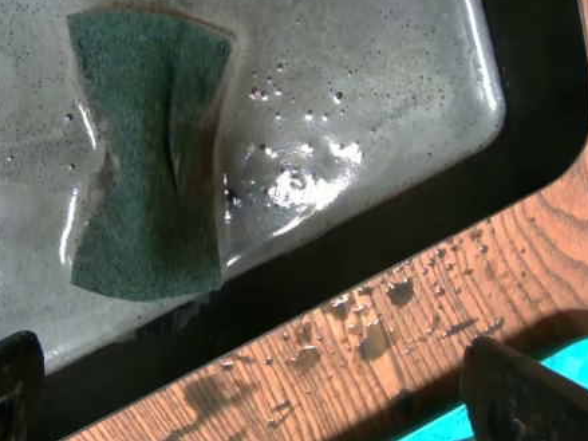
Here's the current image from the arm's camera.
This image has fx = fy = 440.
What's the remaining forward stroke to the rough green sponge at (152,58) (cm)?
Looks like 6.0cm.

how far is the rough green sponge at (152,58) off the gripper centerline, left or right (cm)?
It's 2.8cm left.

Tool frame: the rough green sponge at (152,58)'s up/down offset from the tool axis (cm)?
Around 5.4cm up, I think.

